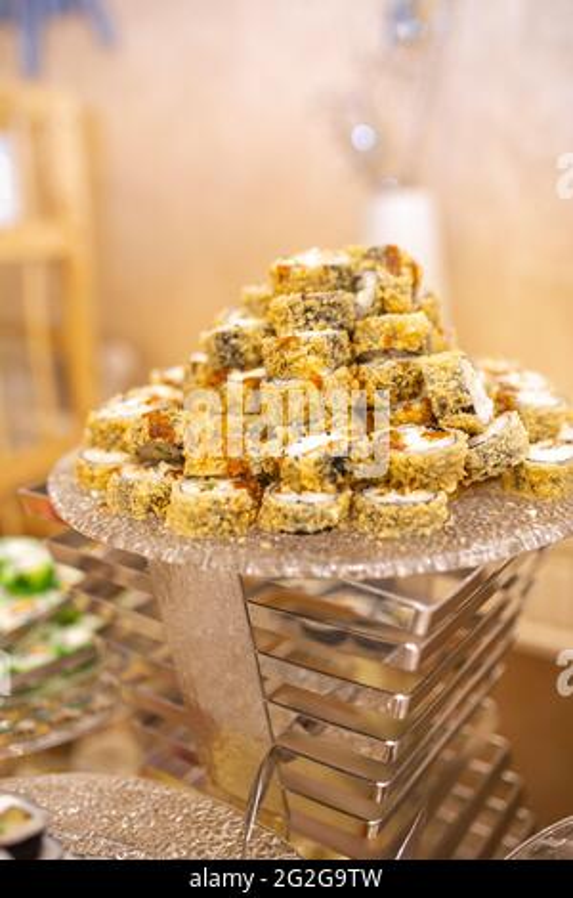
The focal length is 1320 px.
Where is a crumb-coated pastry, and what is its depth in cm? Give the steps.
Pixel: (398, 513)
Edge pixels: (352, 513), (447, 513)
Span in pixels = 447 - 352 = 95 px
Actual span ~ 4.4 cm
Depth = focal length * actual span / span in pixels = 1320 * 4.4 / 95 = 61.1 cm
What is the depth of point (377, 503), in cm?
60.9
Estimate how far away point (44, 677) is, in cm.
81.4
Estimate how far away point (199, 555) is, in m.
0.591
